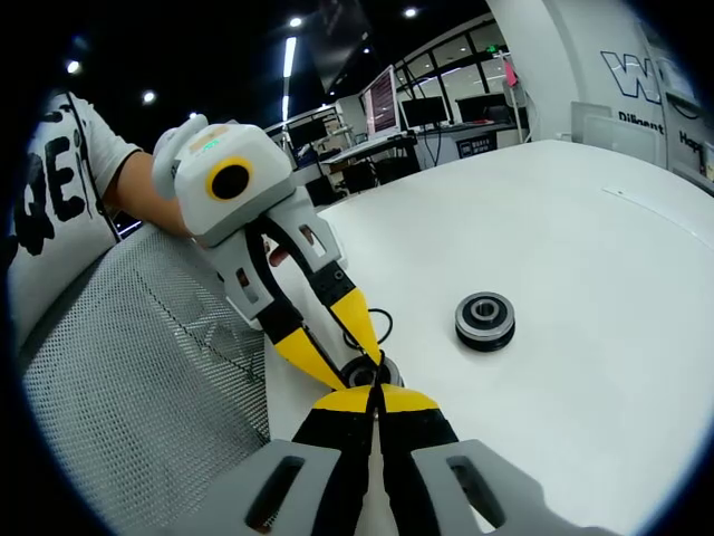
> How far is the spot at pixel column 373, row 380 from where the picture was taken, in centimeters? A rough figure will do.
around 12 cm
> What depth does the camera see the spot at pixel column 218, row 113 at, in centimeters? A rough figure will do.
around 290 cm
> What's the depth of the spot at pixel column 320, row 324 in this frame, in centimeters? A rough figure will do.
around 22 cm
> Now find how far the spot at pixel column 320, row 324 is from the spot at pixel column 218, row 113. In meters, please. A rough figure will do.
around 4.81 m
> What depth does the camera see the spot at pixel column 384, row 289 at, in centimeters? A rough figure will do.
around 23 cm
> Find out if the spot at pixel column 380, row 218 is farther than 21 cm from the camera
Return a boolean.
true
